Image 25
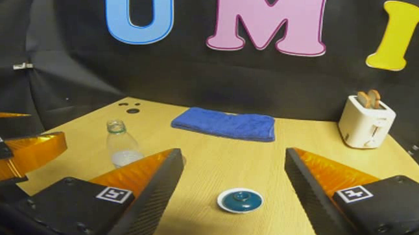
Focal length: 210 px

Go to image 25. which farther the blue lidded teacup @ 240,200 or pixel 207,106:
pixel 207,106
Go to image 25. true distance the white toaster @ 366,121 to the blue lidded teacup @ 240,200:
444 mm
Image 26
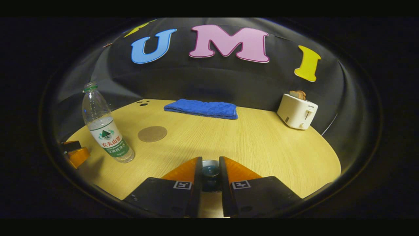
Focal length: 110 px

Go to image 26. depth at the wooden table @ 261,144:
289 mm
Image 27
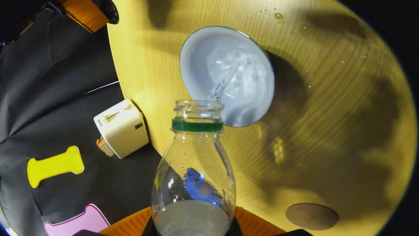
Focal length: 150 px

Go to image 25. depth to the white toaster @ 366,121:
491 mm
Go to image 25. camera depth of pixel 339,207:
68 mm
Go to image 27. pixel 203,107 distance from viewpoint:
79 mm
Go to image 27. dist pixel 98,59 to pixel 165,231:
841 mm
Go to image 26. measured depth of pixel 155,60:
440 mm
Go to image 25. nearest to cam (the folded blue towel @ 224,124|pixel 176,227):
pixel 176,227
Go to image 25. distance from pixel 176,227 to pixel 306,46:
652 mm
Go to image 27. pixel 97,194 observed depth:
329 mm
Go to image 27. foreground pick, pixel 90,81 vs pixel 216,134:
pixel 216,134
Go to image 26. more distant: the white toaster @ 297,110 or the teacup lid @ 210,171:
the white toaster
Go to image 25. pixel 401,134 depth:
611 mm
